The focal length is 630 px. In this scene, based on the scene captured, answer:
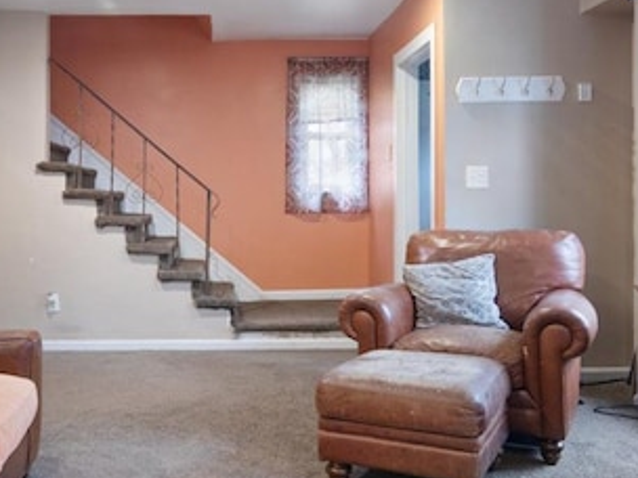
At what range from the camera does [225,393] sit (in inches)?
140

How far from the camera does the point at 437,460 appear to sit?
7.28ft

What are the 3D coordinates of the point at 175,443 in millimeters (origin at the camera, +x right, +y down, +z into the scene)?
(-649, 907, 2756)

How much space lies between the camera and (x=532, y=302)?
10.1 ft

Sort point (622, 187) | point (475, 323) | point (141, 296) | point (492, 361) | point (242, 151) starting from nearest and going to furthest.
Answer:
point (492, 361) < point (475, 323) < point (622, 187) < point (141, 296) < point (242, 151)

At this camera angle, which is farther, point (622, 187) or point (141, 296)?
point (141, 296)

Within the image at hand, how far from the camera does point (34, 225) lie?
4.36 m

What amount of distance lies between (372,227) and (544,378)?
3.12m

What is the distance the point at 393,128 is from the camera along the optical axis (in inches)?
193

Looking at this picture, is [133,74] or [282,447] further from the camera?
[133,74]

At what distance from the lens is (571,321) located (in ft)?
8.24

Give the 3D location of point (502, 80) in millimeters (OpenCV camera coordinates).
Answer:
(1053, -934, 3786)

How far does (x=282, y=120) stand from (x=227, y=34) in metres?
0.88

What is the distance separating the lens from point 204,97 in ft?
17.9

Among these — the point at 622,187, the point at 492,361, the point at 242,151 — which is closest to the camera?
the point at 492,361

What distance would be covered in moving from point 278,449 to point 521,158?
2.25 meters

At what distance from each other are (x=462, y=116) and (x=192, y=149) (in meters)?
2.60

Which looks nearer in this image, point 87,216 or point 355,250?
point 87,216

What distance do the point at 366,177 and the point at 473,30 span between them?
2033mm

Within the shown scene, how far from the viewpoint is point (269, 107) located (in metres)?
5.55

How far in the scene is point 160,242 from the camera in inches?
191

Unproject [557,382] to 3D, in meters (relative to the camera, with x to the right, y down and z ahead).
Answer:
(0.91, 0.56, 2.59)

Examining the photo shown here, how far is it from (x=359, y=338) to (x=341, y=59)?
11.3 ft
